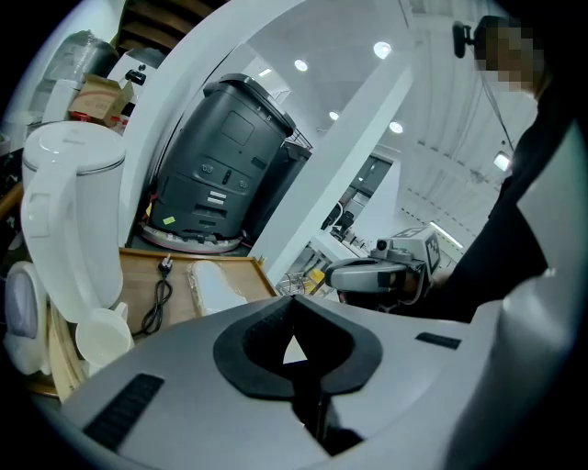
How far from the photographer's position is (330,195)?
0.78 meters

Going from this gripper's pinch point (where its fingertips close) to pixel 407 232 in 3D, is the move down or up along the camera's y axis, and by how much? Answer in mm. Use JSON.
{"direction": "up", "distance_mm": 51}

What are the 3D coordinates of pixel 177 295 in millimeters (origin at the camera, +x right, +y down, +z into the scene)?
(-256, 143, 238)

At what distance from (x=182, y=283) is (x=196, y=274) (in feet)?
0.13

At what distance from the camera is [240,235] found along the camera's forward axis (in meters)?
1.16

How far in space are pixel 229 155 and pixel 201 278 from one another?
24.37 inches

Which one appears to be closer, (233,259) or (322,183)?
(233,259)

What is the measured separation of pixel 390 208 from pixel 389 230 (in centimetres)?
86.2

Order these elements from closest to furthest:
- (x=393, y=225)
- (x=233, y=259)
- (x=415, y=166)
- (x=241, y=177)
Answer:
(x=233, y=259) → (x=241, y=177) → (x=415, y=166) → (x=393, y=225)

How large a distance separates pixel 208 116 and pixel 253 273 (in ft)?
2.37

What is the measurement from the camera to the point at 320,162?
2.542 feet

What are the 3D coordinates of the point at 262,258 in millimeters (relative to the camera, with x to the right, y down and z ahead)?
(-112, 100, 494)

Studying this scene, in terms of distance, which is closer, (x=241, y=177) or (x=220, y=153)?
(x=220, y=153)

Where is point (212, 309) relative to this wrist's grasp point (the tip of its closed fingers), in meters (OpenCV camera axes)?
(-0.173, 0.109, 0.129)

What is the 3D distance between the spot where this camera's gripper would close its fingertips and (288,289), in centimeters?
119.4

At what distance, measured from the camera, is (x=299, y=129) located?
4865mm

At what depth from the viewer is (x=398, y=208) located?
4.53 metres

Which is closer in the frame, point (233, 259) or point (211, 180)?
point (233, 259)

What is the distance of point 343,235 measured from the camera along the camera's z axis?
417.0cm

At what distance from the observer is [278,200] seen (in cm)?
115.8

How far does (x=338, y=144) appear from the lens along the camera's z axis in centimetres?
71.7

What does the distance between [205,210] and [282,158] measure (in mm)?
766

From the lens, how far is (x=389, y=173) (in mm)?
4790

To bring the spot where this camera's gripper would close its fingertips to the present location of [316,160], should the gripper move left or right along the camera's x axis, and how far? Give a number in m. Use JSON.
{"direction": "right", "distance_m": 0.138}

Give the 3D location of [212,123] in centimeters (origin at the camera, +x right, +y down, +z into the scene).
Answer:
(-37.1, -50.0, 49.0)

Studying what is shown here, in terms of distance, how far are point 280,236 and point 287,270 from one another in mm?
309

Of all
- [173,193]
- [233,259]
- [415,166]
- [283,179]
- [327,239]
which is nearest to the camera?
[233,259]
